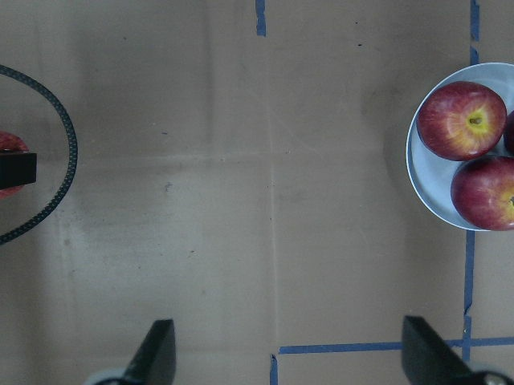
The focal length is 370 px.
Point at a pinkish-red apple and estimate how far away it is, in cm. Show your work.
Location: (463, 116)
Edges: (450, 159), (472, 81)
Size in the image = sqrt((472 - 450)^2 + (159 - 81)^2) = 81 px
Physical size: about 7.6 cm
Distance from the camera = focal length * physical size / size in the image = 370 * 7.6 / 81 = 34.7 cm
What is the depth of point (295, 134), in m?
0.424
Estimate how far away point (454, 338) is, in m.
0.454
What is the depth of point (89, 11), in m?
0.409
